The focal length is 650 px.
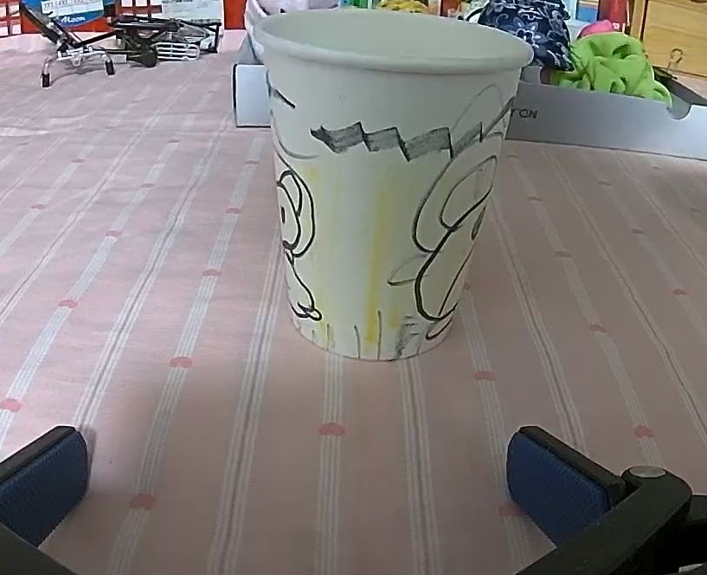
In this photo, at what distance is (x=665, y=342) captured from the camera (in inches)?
8.08

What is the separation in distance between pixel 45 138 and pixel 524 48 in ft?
0.917

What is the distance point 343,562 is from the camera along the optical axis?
0.433 feet

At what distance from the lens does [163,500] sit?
0.142 meters

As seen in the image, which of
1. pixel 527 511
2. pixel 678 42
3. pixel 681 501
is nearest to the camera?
pixel 681 501

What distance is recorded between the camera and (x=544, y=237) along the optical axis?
0.860ft

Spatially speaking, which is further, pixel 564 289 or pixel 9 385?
pixel 564 289

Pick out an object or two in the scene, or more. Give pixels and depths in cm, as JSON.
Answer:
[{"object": "black drawing", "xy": [417, 144], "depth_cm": 15.1}, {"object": "green scrunchie", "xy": [613, 63], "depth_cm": 35.5}]

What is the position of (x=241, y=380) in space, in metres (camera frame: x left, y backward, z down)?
(0.031, -0.179, 0.026)

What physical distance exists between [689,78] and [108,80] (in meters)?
0.555

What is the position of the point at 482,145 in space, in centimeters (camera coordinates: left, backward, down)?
(-3.3, -16.0, -3.6)

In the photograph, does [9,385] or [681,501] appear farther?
[9,385]

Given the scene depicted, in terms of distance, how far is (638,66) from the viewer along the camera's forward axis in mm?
355

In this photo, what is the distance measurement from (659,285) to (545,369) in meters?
0.081

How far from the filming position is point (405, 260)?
172mm

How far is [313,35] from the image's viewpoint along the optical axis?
185 mm

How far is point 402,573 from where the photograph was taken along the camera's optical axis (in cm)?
13.0

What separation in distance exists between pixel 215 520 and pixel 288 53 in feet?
0.360
